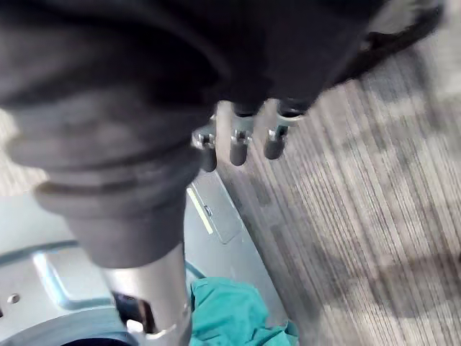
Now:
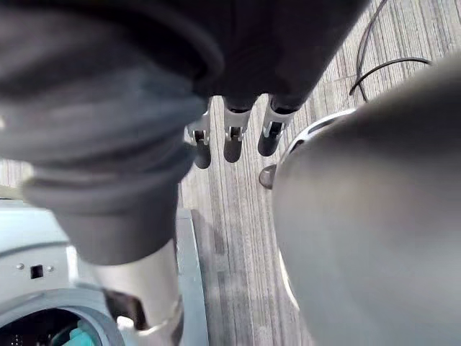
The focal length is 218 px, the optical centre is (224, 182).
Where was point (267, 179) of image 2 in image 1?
hidden
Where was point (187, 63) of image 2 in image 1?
on the gripper
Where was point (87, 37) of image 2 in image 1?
on the gripper
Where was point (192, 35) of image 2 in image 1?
on the gripper
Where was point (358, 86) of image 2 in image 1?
out of view
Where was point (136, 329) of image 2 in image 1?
on the gripper
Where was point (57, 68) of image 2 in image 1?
on the gripper
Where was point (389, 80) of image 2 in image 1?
out of view
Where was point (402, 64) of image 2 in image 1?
out of view
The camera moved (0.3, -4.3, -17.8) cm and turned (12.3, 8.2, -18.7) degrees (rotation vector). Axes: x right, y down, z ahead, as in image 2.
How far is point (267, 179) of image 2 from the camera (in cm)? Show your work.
Match in image 1: hidden, so can't triangulate
Depth by eye ~ 60.3 cm
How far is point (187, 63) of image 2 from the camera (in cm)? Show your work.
Match in image 1: it moves with the camera, so can't triangulate
Depth by eye ~ 5.1 cm
